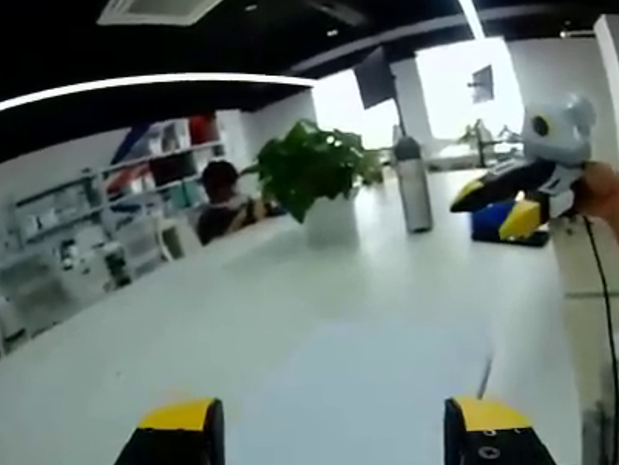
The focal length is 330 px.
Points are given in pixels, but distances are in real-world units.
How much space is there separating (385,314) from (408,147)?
1.512 ft

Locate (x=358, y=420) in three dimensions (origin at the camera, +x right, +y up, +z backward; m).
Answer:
(0.044, -0.172, -0.262)

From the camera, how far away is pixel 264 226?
1.44 meters

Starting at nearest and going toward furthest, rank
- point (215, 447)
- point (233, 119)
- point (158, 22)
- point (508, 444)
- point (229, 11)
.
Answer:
1. point (508, 444)
2. point (215, 447)
3. point (158, 22)
4. point (229, 11)
5. point (233, 119)

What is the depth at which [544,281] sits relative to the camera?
396 mm

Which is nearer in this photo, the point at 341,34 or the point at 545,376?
the point at 545,376

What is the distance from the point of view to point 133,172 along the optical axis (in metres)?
4.86

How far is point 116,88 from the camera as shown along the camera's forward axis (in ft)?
12.90

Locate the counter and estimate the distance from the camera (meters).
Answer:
(130, 366), 0.459 meters

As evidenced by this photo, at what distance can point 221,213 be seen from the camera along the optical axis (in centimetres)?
175.9

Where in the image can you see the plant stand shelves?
(101,235)

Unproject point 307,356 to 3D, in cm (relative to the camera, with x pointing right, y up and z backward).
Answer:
(-0.3, -15.6, -39.3)

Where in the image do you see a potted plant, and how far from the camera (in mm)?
(317, 178), 808 mm

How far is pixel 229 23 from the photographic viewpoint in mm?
3309

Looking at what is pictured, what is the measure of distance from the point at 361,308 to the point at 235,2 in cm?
365.4

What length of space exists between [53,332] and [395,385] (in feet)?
3.26

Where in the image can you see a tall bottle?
(414, 184)

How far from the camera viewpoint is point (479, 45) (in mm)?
4166

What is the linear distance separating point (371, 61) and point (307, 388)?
88.42 inches

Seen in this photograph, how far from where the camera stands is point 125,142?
4.86 meters

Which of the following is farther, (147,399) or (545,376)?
(147,399)
